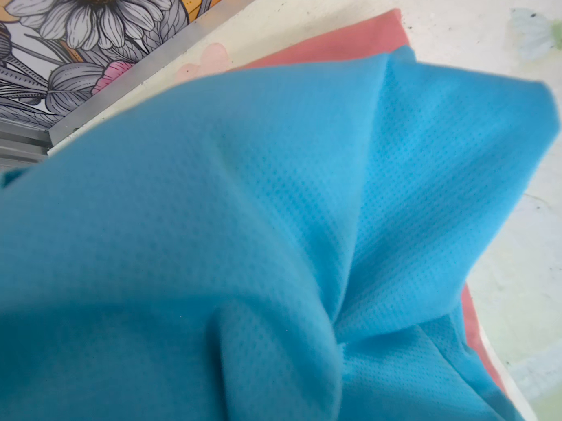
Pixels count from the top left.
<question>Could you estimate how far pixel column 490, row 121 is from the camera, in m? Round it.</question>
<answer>Estimated at 0.08 m.</answer>
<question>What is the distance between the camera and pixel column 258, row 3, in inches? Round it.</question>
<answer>Looks like 8 in.</answer>
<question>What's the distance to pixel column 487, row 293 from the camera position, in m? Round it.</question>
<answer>It's 0.18 m away.</answer>
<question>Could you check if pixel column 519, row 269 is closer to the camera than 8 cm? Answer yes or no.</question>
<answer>No</answer>
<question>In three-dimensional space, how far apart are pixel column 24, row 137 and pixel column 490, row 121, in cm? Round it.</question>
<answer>Estimated: 39 cm.</answer>
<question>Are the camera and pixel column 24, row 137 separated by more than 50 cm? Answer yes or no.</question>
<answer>No</answer>
